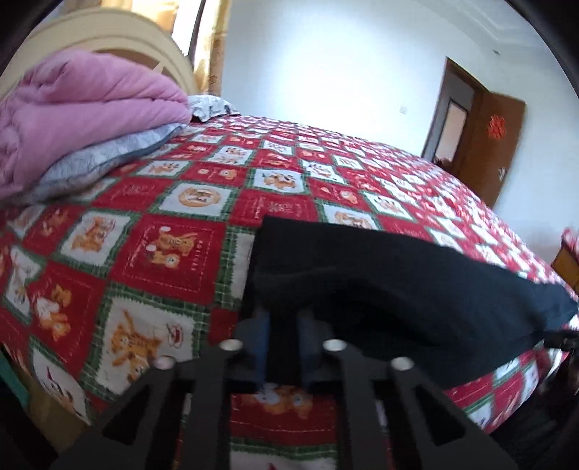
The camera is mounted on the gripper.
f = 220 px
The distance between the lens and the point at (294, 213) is 10 inches.
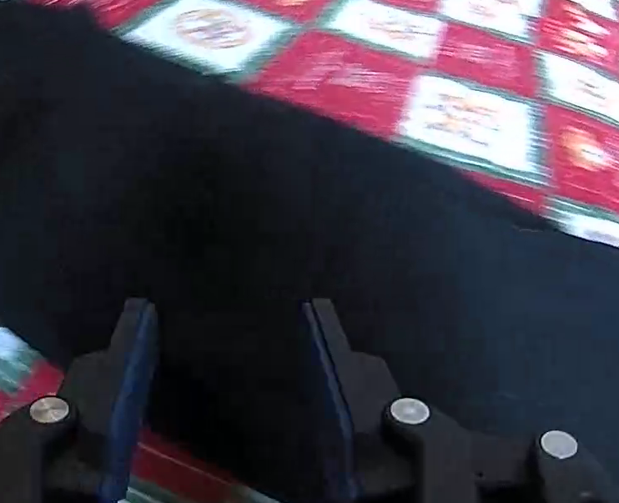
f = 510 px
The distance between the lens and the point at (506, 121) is 11 inches.
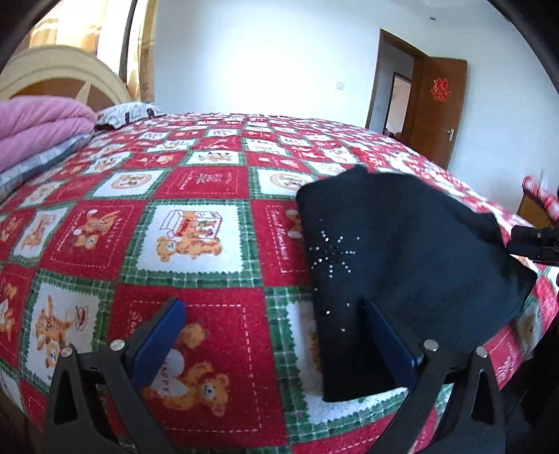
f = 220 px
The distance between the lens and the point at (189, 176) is 9 inches.
